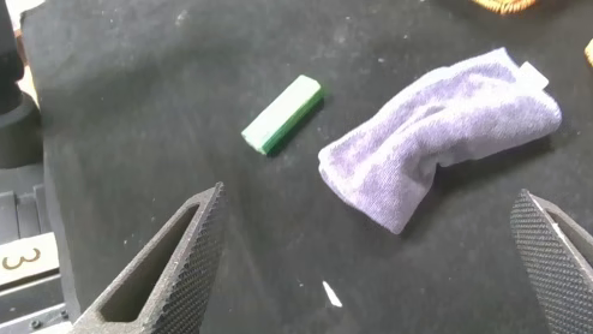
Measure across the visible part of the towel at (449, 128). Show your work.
Real size ≈ 16.4 cm
Opposite edges: (343, 199), (527, 78)
Size in the image = √((527 - 343)² + (199 - 78)²) = 220 px
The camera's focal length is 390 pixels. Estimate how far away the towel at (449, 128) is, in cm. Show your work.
Depth = focal length · real size / size in the image = 390 · 16.4 / 220 = 29.1 cm
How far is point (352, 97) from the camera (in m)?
0.36
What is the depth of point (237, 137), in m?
0.37
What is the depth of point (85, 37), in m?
0.53
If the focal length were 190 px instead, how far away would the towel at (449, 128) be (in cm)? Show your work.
Depth = focal length · real size / size in the image = 190 · 16.4 / 220 = 14.2 cm
